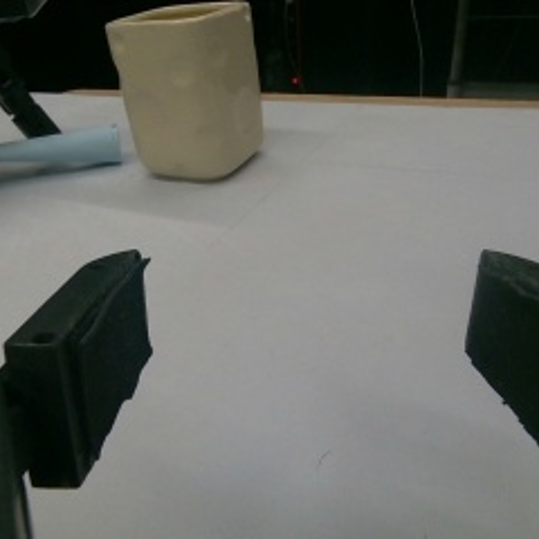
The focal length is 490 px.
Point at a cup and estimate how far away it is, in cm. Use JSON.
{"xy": [180, 46], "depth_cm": 29.7}
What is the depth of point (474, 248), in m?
0.250
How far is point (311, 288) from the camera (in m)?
0.235
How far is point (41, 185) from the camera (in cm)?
38.5
